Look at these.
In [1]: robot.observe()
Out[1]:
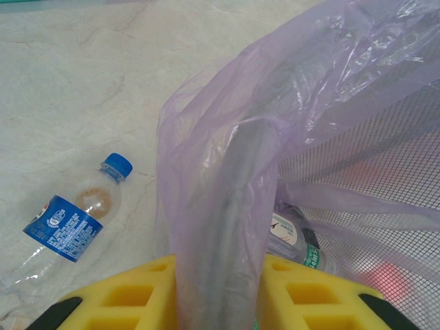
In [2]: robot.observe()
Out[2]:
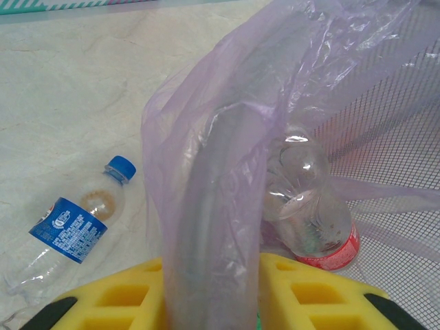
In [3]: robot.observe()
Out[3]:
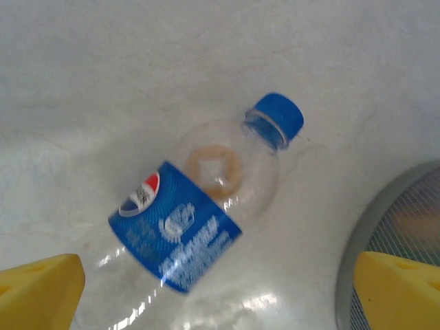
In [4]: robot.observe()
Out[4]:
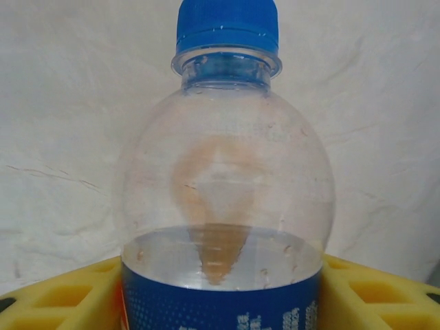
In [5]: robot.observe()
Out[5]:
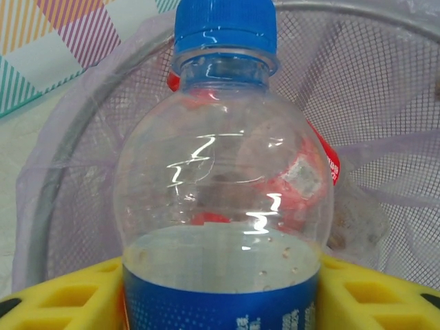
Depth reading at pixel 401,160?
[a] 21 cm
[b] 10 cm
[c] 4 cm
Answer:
a
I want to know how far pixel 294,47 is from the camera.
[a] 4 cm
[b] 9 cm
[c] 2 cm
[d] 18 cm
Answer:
d
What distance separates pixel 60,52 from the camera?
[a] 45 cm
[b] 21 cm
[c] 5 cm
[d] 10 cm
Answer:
a
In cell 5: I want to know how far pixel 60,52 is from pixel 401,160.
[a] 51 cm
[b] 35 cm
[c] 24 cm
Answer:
a
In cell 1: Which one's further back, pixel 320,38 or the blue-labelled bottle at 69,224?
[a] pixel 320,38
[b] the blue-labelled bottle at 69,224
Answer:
b
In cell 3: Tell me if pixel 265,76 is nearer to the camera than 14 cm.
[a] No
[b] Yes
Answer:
a
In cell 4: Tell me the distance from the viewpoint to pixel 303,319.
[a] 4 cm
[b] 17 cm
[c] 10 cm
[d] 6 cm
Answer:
d
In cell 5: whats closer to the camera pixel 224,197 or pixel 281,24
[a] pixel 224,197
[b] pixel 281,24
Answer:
a
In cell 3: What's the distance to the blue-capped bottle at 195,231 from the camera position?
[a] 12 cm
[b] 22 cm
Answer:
a
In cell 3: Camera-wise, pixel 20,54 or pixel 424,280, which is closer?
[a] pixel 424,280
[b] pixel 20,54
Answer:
a
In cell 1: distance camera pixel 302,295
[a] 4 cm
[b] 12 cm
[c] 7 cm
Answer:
c
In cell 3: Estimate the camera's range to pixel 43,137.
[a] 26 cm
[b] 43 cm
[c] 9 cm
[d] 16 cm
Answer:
d
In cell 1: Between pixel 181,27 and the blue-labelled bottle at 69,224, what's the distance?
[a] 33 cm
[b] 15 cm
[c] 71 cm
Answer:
a
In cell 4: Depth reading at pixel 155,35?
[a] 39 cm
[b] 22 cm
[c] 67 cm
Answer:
b
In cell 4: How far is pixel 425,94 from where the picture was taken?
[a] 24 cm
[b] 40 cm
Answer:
a
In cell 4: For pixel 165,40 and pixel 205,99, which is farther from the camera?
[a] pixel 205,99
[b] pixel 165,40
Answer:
b
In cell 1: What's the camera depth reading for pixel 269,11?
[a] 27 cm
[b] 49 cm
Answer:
b
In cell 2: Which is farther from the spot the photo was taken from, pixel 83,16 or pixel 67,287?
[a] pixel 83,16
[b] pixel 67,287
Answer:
a
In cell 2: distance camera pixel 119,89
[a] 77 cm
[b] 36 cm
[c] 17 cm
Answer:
b
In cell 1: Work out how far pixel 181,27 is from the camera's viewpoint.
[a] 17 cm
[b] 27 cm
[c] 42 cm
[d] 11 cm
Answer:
c
